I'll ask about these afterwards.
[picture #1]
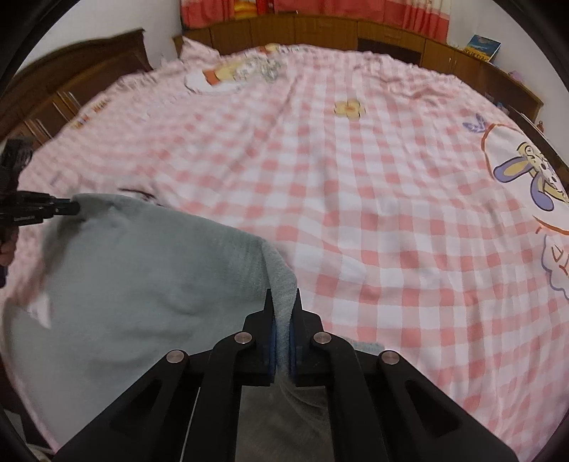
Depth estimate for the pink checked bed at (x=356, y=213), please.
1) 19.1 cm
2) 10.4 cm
1)
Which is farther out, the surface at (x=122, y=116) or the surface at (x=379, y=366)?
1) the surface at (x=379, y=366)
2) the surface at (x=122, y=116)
2)
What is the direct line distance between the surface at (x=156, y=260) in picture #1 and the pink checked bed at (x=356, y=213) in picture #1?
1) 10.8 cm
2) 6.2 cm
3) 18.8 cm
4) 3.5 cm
3)
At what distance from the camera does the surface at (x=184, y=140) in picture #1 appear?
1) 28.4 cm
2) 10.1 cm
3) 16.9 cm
1)
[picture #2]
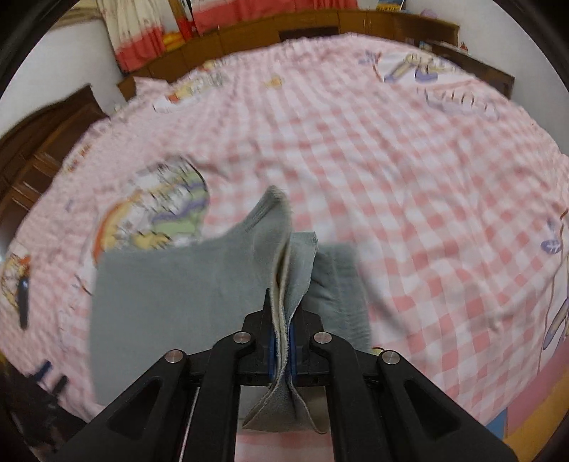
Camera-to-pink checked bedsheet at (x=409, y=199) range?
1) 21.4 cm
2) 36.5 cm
1)
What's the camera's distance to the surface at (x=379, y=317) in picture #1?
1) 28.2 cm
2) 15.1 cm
2)
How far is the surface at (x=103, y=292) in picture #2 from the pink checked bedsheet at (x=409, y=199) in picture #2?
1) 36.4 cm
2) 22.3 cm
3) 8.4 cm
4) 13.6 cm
1)
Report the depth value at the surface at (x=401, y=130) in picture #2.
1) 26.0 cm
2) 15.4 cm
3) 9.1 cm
1)
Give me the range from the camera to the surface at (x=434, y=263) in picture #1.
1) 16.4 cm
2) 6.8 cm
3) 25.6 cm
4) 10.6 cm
1)
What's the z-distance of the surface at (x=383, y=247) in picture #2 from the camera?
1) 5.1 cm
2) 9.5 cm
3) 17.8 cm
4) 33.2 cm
3)
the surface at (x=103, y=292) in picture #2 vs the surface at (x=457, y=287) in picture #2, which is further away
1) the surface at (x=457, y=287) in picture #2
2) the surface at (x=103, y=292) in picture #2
2)
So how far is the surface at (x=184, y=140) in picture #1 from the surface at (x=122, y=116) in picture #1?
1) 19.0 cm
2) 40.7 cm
2)
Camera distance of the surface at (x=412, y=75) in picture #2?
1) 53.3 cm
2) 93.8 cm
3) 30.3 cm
3)
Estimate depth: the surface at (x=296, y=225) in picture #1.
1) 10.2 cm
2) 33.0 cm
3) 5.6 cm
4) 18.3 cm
4)
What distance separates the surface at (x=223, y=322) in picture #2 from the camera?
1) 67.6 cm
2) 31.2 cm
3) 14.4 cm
3)
